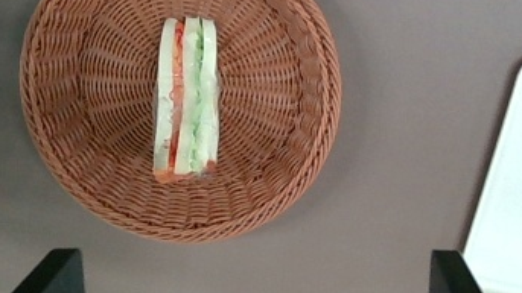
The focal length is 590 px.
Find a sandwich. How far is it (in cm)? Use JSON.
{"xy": [187, 97], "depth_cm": 50.4}
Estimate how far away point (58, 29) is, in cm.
54.3
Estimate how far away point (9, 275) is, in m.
0.632
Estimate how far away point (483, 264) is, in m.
0.608
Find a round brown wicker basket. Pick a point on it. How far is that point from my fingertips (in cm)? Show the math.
Where the fingertips would meet: at (261, 258), depth ≈ 16.3 cm
Round brown wicker basket: at (82, 79), depth ≈ 58.1 cm
Forward = object depth − fingertip depth = 58.1 − 16.3 = 41.8 cm
Right of the fingertips ≈ -20.7 cm
Down from the fingertips ≈ -4.3 cm
Total distance = √(forward² + right² + down²) = √(41.8² + (-20.7)² + (-4.3)²) = 46.8 cm
